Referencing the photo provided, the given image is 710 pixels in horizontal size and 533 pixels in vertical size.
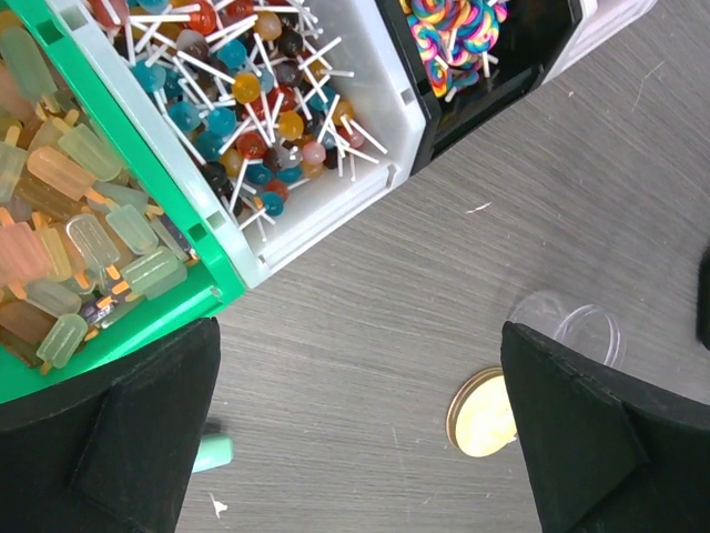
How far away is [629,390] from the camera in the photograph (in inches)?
3.40

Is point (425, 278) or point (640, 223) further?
point (640, 223)

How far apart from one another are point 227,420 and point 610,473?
28.8 cm

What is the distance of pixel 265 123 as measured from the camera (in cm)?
25.5

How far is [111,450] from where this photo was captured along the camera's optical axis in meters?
0.087

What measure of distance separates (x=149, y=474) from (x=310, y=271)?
0.228 metres

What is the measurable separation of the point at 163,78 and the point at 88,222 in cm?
7.9

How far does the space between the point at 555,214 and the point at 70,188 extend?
14.11 inches

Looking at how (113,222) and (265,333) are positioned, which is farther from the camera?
(265,333)

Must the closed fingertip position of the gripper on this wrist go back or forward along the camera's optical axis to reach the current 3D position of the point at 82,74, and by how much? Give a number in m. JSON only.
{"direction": "forward", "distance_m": 0.029}

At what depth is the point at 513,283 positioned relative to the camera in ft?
1.348

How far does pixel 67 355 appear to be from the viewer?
24.5 centimetres

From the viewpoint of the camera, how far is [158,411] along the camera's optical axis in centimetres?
10.5

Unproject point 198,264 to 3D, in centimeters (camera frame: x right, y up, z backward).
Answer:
(-8.7, 0.1, -27.0)

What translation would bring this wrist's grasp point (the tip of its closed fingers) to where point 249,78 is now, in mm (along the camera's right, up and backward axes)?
(-53, 111, -88)

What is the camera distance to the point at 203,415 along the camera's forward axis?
13.6 centimetres

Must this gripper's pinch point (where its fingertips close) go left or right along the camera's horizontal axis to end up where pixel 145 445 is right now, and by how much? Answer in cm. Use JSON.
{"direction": "left", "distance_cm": 4.5}

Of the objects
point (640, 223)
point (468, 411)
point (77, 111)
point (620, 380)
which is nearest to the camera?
point (620, 380)

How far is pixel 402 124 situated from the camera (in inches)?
9.79

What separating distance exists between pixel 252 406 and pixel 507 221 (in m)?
0.244

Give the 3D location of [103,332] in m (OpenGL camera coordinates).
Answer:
(-0.132, -0.035, -0.254)

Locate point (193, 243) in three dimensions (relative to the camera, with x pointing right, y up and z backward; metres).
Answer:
(-0.070, 0.010, -0.211)

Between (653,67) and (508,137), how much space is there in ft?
0.567

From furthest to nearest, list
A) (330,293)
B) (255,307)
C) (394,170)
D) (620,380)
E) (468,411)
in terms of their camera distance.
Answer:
1. (468,411)
2. (330,293)
3. (255,307)
4. (394,170)
5. (620,380)

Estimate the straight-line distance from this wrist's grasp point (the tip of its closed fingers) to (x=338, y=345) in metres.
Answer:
0.206

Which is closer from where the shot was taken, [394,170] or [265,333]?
[394,170]

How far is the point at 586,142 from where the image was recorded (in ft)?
1.326
